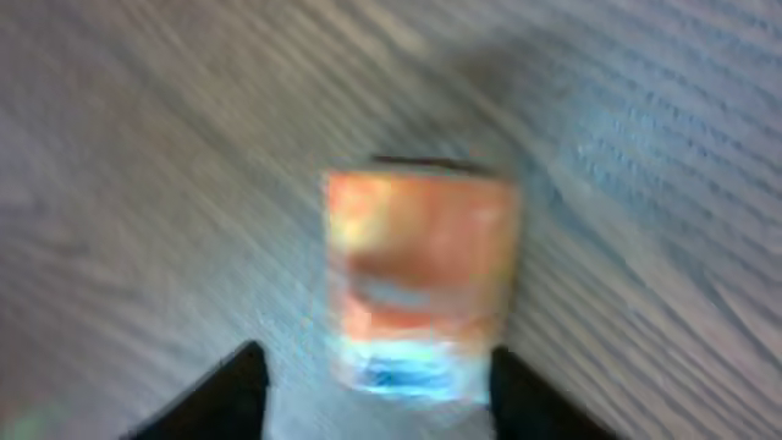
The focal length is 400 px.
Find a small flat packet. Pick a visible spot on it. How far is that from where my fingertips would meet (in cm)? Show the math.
Where the fingertips would meet: pixel (386, 364), depth ~ 9.5 cm
Small flat packet: pixel (416, 281), depth ~ 12.9 cm
Ahead = object depth - fingertip depth = 12.9 - 9.5 = 3.4 cm
Right of the fingertips ~ 0.9 cm
Down from the fingertips ~ -1.4 cm
Straight-line distance = sqrt(ahead**2 + right**2 + down**2) = sqrt(3.4**2 + 0.9**2 + (-1.4)**2) = 3.8 cm
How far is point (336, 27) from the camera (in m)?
0.139
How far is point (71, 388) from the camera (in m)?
0.209
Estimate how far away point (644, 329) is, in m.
0.131
